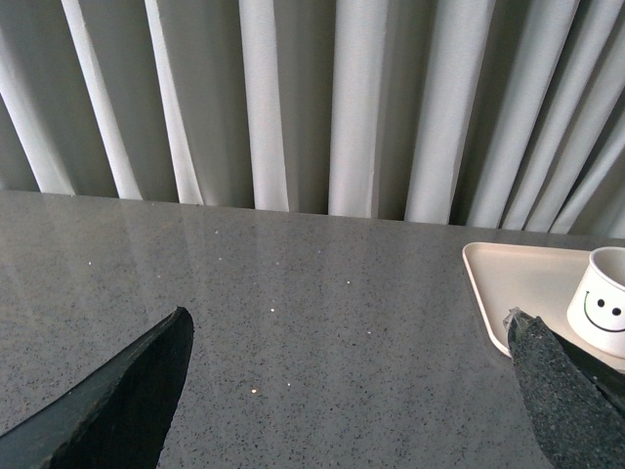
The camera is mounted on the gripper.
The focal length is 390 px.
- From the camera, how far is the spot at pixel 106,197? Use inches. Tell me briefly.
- That's 28 inches.
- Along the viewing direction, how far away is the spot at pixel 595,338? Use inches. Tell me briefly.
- Approximately 16 inches.
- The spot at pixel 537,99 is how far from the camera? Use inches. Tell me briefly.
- About 20 inches.
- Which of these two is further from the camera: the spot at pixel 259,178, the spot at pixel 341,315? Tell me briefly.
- The spot at pixel 259,178 is further.
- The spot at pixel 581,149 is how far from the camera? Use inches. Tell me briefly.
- It's roughly 21 inches from the lens.
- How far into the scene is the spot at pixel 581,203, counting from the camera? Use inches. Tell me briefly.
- 24 inches or so.
